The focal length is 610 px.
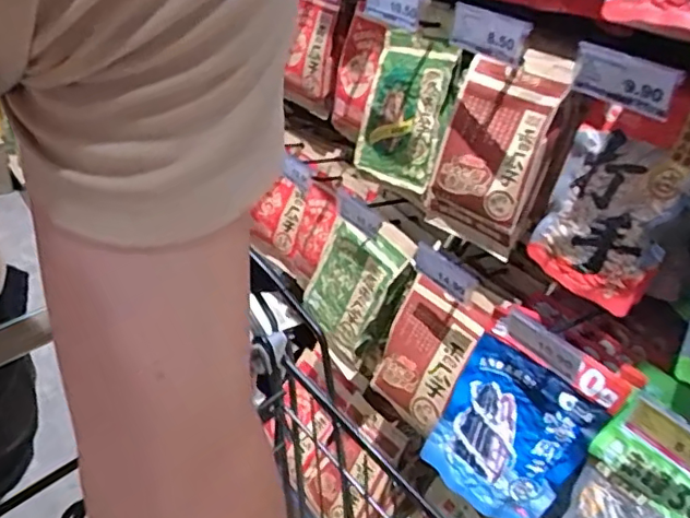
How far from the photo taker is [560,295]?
0.831m

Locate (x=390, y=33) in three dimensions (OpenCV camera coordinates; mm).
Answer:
(65, -323, 875)

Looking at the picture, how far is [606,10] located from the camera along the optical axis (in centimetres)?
56.1

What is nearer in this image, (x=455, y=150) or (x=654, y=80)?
(x=654, y=80)

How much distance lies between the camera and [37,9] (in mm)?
149

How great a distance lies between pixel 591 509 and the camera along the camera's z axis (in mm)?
687

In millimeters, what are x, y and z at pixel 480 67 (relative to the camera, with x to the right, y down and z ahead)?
(164, -232, 738)

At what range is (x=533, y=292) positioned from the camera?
857 mm

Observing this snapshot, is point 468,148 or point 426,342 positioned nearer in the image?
point 468,148

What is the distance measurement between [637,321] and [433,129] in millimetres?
370

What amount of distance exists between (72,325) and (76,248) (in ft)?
0.139

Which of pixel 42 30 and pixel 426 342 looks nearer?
pixel 42 30

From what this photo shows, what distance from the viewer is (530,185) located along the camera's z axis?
2.338ft

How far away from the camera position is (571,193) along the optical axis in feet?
2.334

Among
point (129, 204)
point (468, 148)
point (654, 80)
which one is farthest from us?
point (468, 148)

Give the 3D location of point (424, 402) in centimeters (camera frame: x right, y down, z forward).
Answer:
(11.3, 20.5, 87.3)

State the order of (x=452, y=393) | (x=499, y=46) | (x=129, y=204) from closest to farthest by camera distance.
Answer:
(x=129, y=204)
(x=499, y=46)
(x=452, y=393)

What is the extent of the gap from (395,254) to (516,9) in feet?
1.226

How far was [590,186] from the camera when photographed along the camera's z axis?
0.668m

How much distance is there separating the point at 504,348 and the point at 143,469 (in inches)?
24.12

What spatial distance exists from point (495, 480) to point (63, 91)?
73.7 cm

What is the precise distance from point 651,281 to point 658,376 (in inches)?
4.32

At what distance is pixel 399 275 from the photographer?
91.0 cm
